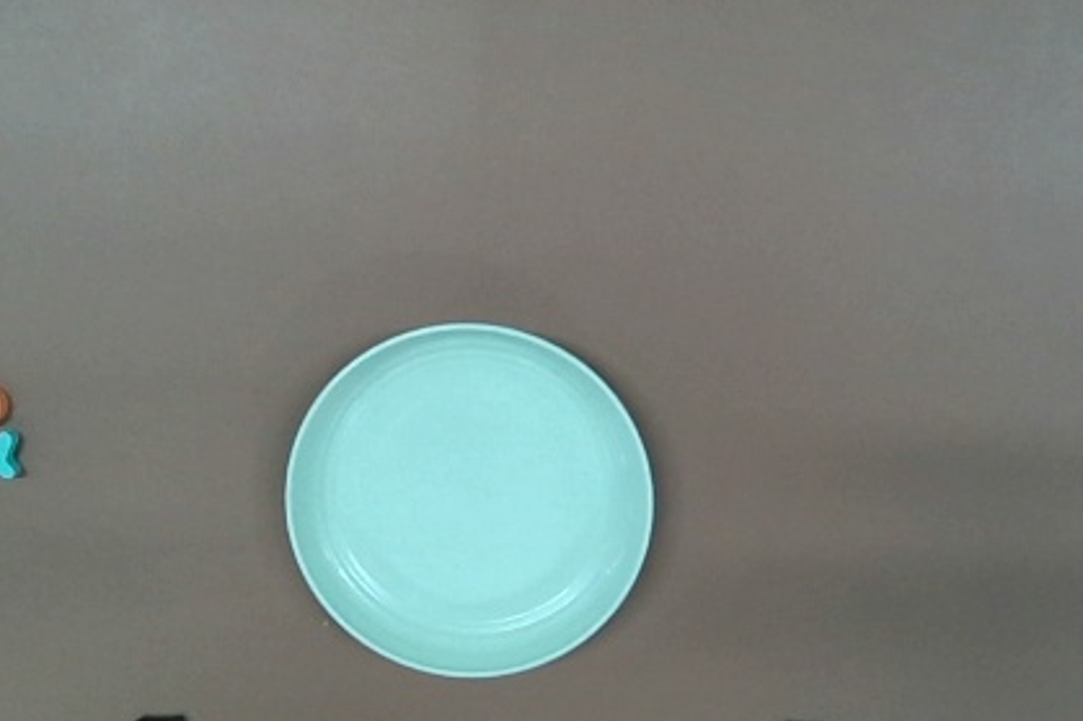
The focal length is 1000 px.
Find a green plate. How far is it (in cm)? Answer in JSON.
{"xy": [466, 479], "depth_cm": 55.7}
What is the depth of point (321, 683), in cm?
58.8
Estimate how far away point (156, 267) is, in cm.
54.6
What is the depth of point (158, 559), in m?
0.58
